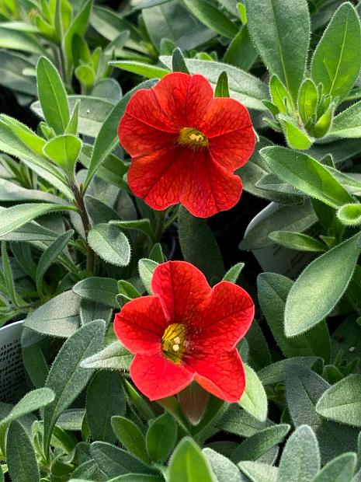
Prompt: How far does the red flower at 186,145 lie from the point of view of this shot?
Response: 22.0 cm or so.

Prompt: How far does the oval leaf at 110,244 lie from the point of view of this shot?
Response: 22.3 cm or so.

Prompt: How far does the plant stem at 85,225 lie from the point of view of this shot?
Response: 23.7 cm or so.

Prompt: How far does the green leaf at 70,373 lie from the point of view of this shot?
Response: 20.8 cm or so.

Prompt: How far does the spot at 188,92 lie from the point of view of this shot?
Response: 20.7 cm or so.

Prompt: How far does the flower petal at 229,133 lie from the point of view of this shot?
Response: 20.8 cm or so.

